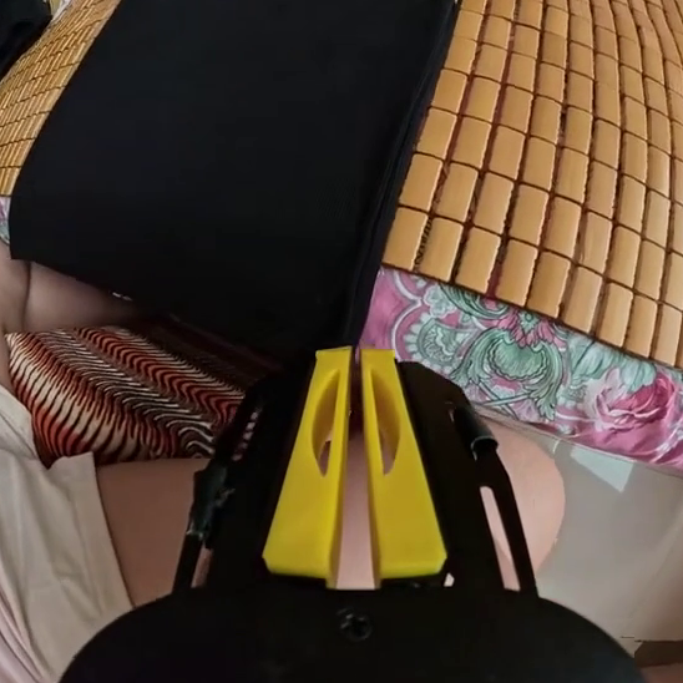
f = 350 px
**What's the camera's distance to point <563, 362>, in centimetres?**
Approx. 22.1 centimetres.

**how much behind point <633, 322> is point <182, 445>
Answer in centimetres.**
Approx. 14.5 centimetres.

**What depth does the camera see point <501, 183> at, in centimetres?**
Approx. 22.5 centimetres.

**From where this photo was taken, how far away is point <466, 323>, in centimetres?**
Approx. 23.7 centimetres.

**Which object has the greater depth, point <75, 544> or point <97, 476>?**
Point <97, 476>.

